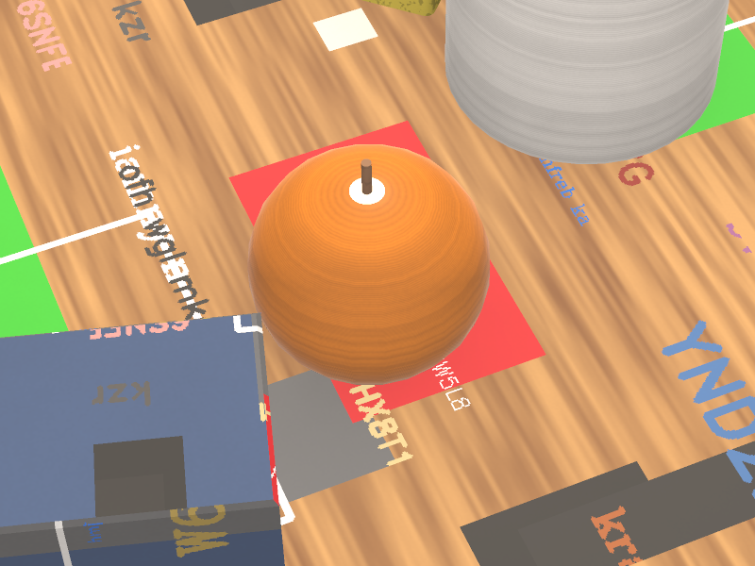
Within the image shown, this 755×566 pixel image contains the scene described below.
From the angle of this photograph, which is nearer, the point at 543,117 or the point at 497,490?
the point at 497,490

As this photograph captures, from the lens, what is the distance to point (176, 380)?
32.9 cm

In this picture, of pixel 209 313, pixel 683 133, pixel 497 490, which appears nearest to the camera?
pixel 497 490

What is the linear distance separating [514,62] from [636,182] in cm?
5.0

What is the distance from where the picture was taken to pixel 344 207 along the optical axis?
1.644 feet

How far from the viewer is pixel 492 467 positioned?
0.521m

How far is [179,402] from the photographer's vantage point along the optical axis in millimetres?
326

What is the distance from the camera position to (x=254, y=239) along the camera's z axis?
516 mm

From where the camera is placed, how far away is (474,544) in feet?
1.662

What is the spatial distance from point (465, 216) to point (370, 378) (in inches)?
1.83

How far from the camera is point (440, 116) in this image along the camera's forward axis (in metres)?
0.596

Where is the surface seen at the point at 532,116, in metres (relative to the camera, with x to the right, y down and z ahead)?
(0.043, -0.046, 0.573)

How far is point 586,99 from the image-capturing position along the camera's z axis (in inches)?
22.16

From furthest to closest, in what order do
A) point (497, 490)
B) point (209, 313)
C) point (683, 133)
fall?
point (683, 133) > point (209, 313) > point (497, 490)

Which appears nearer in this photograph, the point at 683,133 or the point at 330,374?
the point at 330,374

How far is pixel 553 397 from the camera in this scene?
1.751 ft

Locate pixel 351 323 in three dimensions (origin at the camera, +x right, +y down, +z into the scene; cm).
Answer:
(-0.6, 1.0, 49.9)

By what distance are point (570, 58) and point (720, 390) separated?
9.6 centimetres

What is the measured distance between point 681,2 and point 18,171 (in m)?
0.190

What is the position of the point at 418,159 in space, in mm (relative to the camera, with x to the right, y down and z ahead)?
(10, -31, 517)

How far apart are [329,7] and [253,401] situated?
1.033 ft

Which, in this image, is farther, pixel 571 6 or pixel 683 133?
pixel 683 133

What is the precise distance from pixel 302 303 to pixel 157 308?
0.216ft
